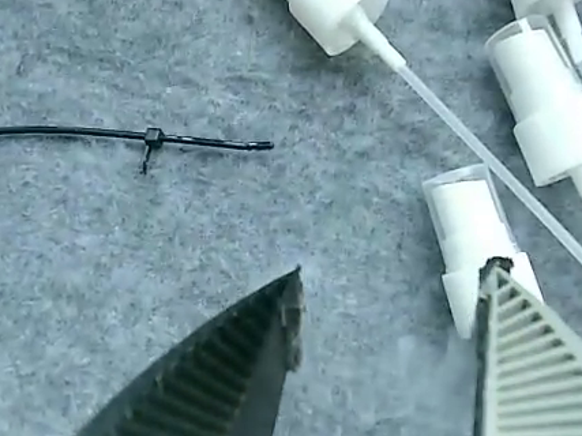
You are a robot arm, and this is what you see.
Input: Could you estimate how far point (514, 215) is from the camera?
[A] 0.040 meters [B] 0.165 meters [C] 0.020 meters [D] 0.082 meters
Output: B
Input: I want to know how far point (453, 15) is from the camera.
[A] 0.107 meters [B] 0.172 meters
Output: B
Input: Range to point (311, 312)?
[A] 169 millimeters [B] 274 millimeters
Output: A
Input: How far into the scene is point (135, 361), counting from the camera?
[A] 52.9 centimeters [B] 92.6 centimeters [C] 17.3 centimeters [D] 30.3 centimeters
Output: C
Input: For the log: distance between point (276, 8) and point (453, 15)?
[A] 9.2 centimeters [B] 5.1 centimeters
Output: B
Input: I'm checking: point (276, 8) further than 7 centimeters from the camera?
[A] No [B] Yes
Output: B
